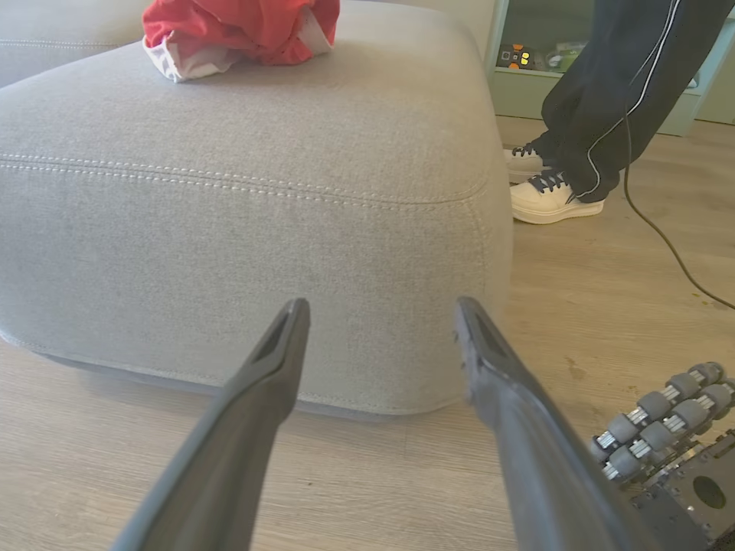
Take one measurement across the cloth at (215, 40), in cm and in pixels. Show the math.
Real span ≈ 17.6 cm
Edge pixels: (143, 40), (333, 40)
Apparent span = 333 - 143 = 190 px
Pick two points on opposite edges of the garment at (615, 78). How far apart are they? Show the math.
Real span ≈ 21.0 cm
Edge pixels: (577, 59), (671, 107)
Apparent span = √((671 - 577)² + (107 - 59)²) = 106 px
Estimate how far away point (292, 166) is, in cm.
27.0
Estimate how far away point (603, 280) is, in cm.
76.5
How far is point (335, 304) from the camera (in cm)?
28.9
